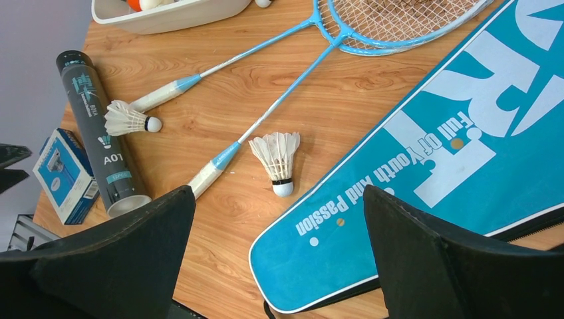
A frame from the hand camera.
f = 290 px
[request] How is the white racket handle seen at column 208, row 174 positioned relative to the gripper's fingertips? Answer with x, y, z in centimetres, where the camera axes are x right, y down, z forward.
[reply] (-9.7, 0.6, 26.6)
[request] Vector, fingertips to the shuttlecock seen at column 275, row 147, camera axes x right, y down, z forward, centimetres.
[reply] (0.1, -3.0, 20.3)
